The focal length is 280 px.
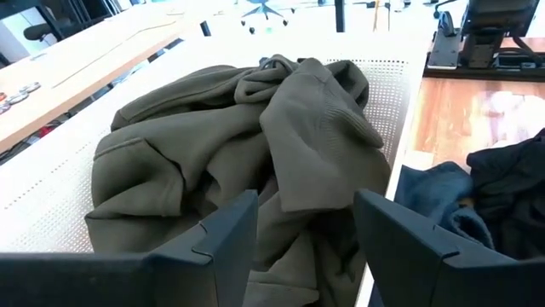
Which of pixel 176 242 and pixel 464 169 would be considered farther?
pixel 464 169

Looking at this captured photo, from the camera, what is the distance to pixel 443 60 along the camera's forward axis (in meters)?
0.572

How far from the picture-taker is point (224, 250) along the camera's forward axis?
6.6 centimetres

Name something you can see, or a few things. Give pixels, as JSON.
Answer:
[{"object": "olive garment", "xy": [214, 145]}]

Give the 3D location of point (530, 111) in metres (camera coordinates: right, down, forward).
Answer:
(0.426, -0.074, 0.454)

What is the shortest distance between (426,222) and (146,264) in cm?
6.9

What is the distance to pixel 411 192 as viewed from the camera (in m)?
0.378

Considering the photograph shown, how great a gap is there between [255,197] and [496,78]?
2.073 feet

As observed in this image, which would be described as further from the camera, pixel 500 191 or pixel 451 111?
pixel 451 111

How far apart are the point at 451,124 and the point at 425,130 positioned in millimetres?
45

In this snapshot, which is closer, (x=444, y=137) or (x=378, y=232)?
(x=378, y=232)

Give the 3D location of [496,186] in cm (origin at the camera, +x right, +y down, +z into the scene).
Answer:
(25.8, 3.5, 31.8)

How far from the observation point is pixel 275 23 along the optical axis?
3.280m

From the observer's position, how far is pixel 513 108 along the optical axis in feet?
1.530

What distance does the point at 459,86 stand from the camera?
537 millimetres

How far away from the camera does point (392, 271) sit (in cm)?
7.5

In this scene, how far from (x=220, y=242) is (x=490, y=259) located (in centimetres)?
5.7

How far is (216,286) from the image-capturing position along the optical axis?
2.41 inches
